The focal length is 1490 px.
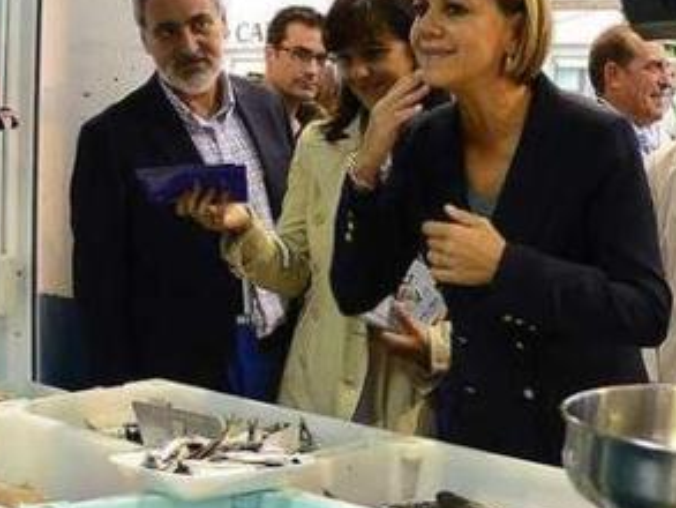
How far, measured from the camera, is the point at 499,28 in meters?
2.75

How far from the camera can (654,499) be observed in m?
1.61

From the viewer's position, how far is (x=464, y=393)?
9.54 ft

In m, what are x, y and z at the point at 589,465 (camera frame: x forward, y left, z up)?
(1.70, -0.29, -0.24)

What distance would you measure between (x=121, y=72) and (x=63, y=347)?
92 cm

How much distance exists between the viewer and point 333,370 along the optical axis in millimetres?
3529

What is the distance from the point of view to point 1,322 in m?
4.73

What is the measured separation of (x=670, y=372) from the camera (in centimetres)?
379

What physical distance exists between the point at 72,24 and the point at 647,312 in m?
2.69

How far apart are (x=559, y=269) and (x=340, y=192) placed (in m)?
0.87

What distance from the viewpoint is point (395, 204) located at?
2974 mm

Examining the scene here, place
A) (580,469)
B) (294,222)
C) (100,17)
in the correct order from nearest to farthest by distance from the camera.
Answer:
1. (580,469)
2. (294,222)
3. (100,17)

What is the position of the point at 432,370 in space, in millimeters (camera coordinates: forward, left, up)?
(3469, -221, -273)

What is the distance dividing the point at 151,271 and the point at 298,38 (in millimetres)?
1066

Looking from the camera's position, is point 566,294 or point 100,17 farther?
point 100,17

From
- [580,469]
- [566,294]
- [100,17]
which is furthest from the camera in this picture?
[100,17]

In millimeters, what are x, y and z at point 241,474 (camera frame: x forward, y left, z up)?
(2504, 164, -373)

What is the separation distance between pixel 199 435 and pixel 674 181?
163 cm

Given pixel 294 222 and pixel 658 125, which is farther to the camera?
pixel 658 125

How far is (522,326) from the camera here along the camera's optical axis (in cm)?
277

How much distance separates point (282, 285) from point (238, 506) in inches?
43.7

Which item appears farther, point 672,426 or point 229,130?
point 229,130

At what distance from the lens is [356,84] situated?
11.4ft
